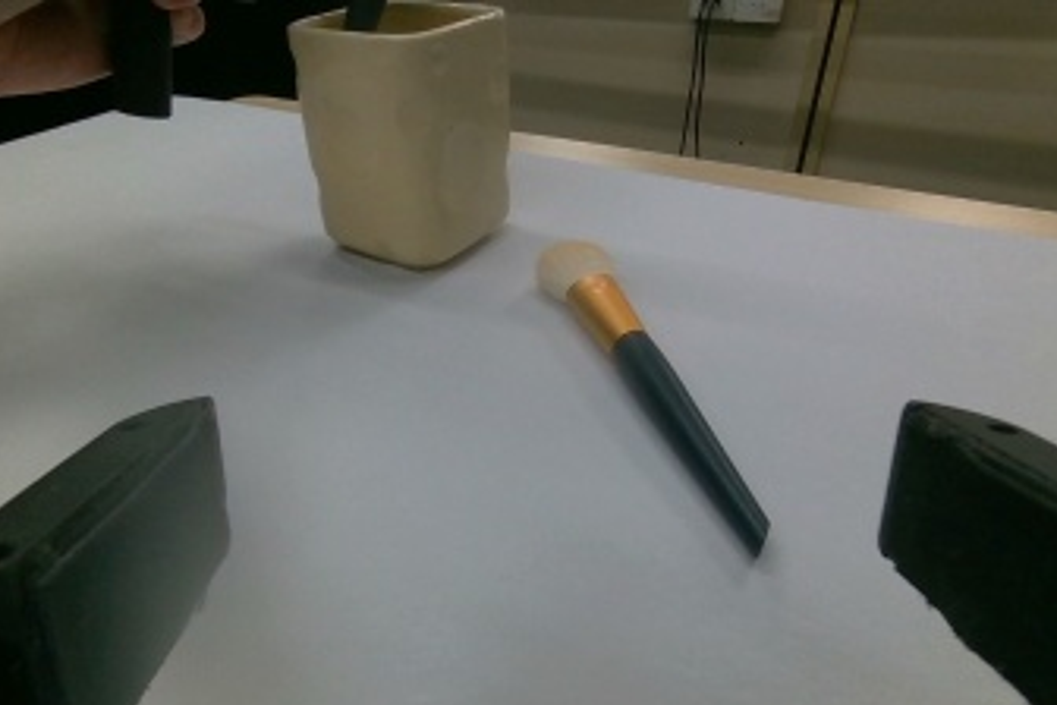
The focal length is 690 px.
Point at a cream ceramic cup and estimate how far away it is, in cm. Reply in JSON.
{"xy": [401, 86], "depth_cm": 28.1}
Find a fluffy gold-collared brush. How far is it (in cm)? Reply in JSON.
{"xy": [577, 269], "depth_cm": 30.1}
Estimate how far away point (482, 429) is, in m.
0.244
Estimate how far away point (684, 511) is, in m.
0.209
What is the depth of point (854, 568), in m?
0.190
